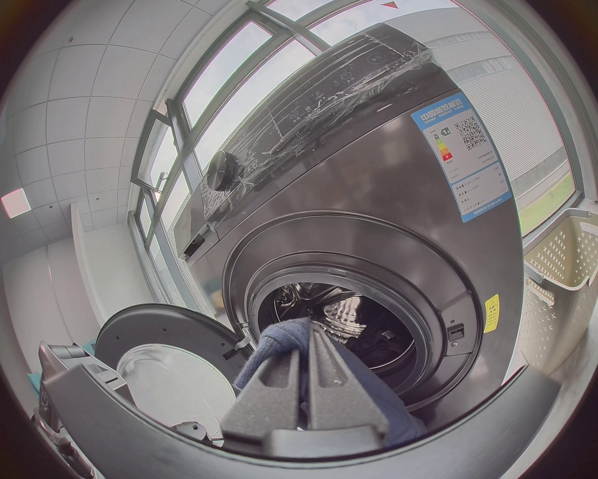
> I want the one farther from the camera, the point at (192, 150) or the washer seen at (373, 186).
point at (192, 150)
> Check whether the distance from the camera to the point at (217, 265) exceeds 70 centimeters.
No.
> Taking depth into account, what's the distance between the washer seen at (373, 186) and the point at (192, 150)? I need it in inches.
76
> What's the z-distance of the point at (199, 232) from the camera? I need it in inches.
11
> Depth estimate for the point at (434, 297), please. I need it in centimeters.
14
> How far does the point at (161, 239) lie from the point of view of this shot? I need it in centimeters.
209
